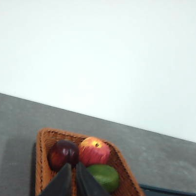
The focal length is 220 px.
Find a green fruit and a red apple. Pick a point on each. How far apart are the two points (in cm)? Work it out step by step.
Green fruit: at (104, 176), depth ≈ 41.1 cm
Red apple: at (94, 151), depth ≈ 45.0 cm
Gap across the image ≈ 4.4 cm
Depth gap = 45.0 - 41.1 = 3.9 cm
Straight-line distance = √(gap across the image² + depth gap²) = √(4.4² + 3.9²) = 5.9 cm
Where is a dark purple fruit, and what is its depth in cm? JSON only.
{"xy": [63, 152], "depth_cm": 43.2}
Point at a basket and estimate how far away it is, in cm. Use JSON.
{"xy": [42, 160], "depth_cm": 38.5}
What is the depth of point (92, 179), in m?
0.10
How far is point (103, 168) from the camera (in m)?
0.42
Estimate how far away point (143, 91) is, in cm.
81.2
